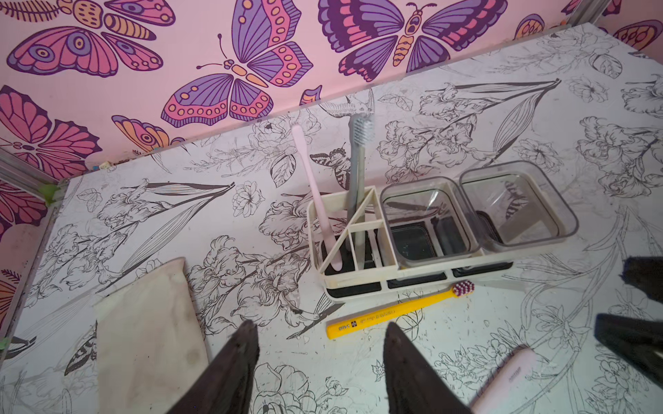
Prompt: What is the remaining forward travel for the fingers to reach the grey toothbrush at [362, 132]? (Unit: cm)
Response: 12.1 cm

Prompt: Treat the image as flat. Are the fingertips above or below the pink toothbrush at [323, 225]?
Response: below

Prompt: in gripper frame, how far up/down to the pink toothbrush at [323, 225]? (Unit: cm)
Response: down 3.2 cm

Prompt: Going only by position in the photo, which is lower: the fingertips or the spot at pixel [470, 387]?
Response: the spot at pixel [470, 387]

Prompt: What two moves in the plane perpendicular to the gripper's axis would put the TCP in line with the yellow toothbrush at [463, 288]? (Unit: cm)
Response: right 16.5 cm, down 11.4 cm

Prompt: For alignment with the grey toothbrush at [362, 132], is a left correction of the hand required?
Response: no

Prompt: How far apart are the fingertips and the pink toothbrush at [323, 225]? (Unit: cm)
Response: 13.3 cm

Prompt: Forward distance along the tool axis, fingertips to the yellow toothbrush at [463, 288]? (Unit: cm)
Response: 13.3 cm

